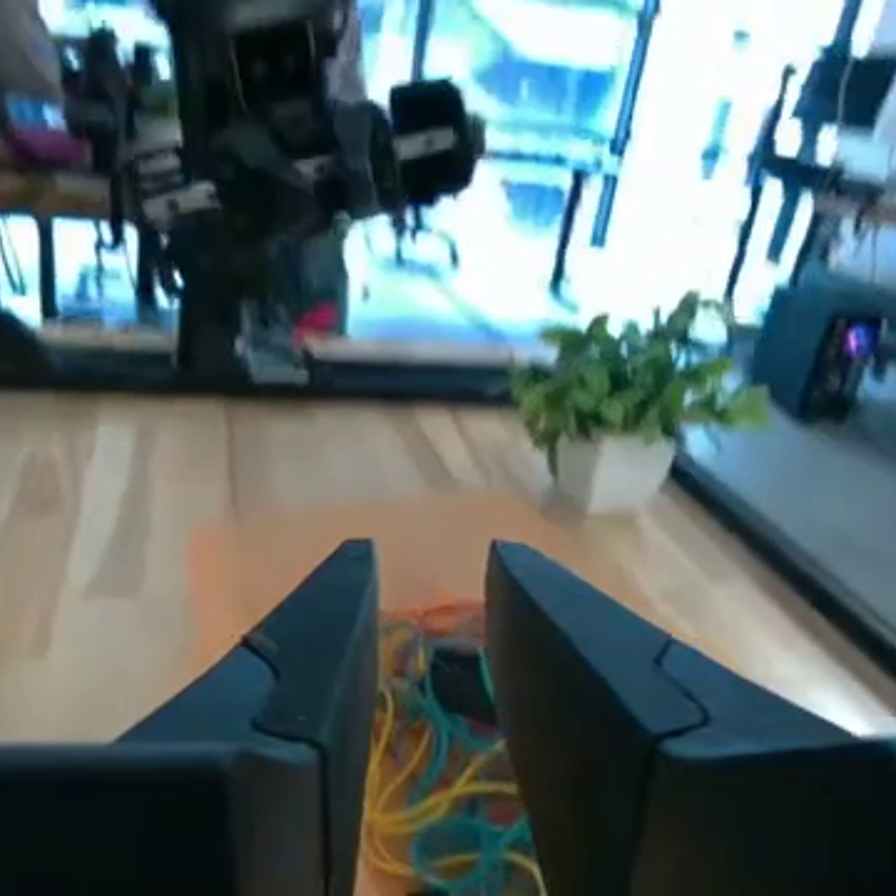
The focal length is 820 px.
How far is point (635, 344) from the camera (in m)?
0.53
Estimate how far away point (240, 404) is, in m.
0.70
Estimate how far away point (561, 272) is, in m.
4.39
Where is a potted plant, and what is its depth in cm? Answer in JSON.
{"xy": [630, 384], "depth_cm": 52.7}
